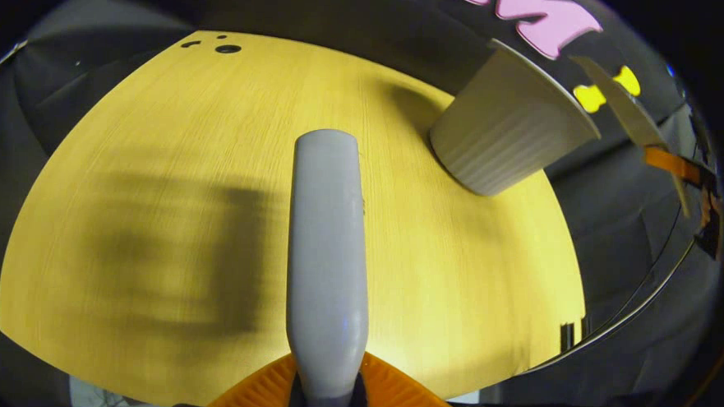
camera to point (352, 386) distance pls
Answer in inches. 3.4 in.
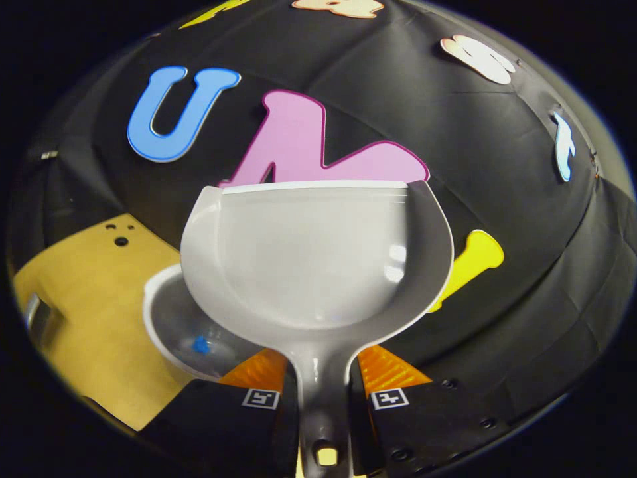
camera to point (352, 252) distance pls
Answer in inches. 6.4 in.
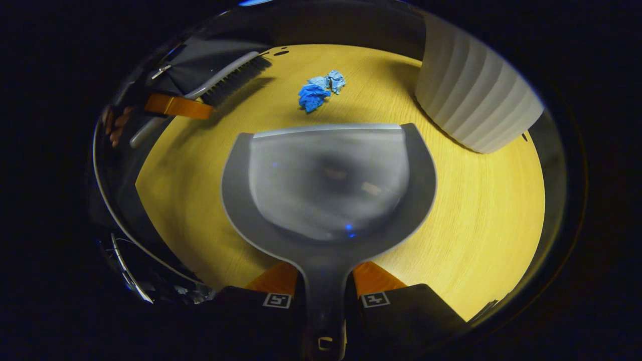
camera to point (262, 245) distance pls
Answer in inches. 4.6 in.
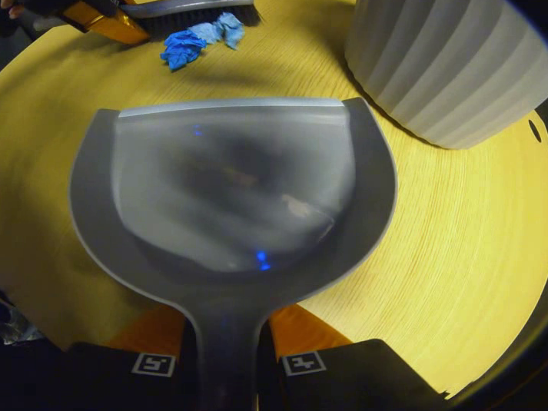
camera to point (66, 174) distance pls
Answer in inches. 6.2 in.
